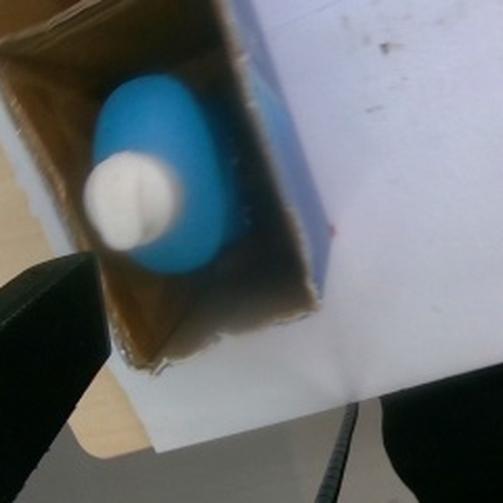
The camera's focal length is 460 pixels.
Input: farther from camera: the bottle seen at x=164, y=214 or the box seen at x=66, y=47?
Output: box
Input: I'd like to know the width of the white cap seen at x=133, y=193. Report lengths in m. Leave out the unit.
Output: 0.032
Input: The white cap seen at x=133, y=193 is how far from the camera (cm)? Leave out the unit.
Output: 15.1
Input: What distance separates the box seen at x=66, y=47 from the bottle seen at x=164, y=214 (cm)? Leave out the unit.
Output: 10.4
